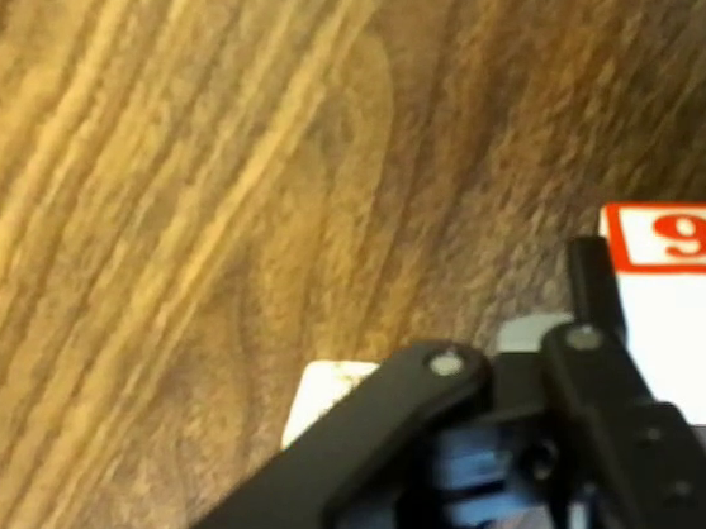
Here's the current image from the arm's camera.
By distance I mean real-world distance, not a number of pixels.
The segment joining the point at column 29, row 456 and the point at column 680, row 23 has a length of 16.8cm.
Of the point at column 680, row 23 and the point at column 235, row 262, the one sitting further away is the point at column 235, row 262.
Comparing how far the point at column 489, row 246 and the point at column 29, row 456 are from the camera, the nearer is the point at column 489, row 246.
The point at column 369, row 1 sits 17.2cm from the camera.
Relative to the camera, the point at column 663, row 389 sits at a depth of 16.0cm.
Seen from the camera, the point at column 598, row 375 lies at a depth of 11.4cm.
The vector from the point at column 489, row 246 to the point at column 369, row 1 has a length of 5.4cm.
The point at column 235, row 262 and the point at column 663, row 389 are 9.0cm apart.
